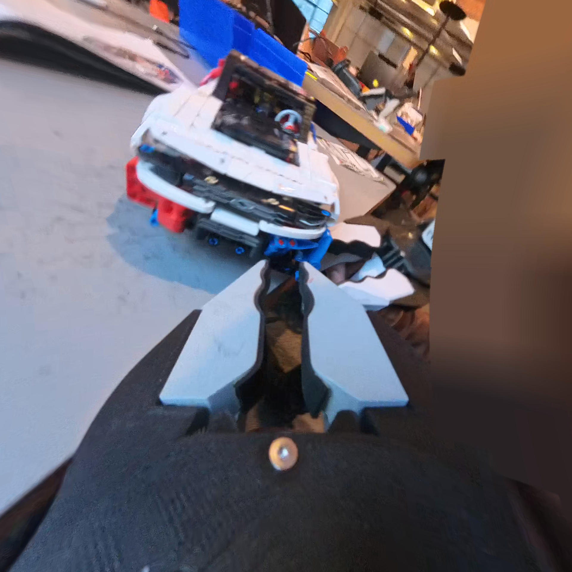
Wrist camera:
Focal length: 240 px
From this vantage point, how far off is pixel (x=338, y=566)?
A: 3.7 centimeters
B: 2.1 centimeters
A: 3.7 centimeters
Compute the depth of pixel (x=253, y=282) in camera coordinates.
A: 5.1 centimeters
B: 11.0 centimeters
B: 11.0 centimeters
Tell me which of pixel (x=290, y=265) and pixel (x=300, y=454) sits nearer to the lens.
A: pixel (x=300, y=454)
B: pixel (x=290, y=265)
A: pixel (x=300, y=454)
